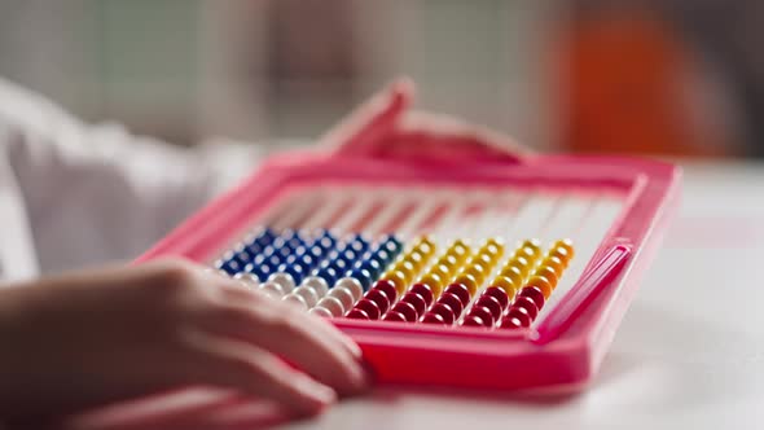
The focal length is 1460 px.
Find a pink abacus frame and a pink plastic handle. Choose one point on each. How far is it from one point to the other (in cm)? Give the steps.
Pink abacus frame: at (464, 346), depth ≈ 54.2 cm
Pink plastic handle: at (583, 293), depth ≈ 56.6 cm
Difference across the image ≈ 5.1 cm
Depth difference = 56.6 - 54.2 = 2.4 cm
Total distance = √(difference across the image² + depth difference²) = √(5.1² + 2.4²) = 5.6 cm
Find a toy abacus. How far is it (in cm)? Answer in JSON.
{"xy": [447, 255], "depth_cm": 64.8}
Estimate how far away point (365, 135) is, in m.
0.83
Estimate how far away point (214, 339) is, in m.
0.51
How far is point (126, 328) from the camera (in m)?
0.51
